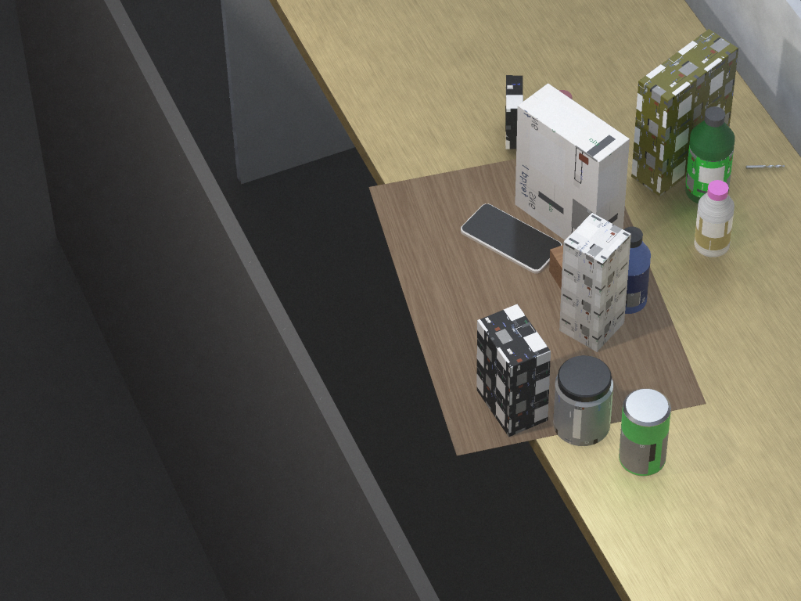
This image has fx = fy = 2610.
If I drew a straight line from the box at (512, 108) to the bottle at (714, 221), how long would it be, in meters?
about 0.37 meters

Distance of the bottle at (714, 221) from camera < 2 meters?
nope

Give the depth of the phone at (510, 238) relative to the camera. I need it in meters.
about 3.93 meters

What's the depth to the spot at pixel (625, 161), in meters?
about 3.80 meters

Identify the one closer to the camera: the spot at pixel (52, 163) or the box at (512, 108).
the box at (512, 108)

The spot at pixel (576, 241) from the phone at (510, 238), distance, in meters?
about 0.27 meters

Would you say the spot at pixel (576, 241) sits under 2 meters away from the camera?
nope

